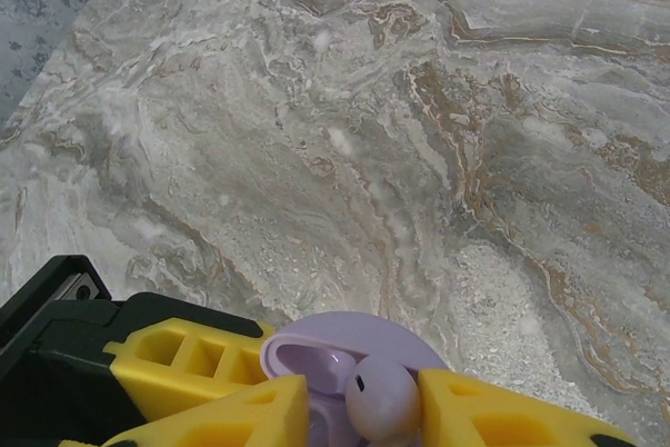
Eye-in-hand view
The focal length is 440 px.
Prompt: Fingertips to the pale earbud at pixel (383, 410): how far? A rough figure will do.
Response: 1 cm, roughly.

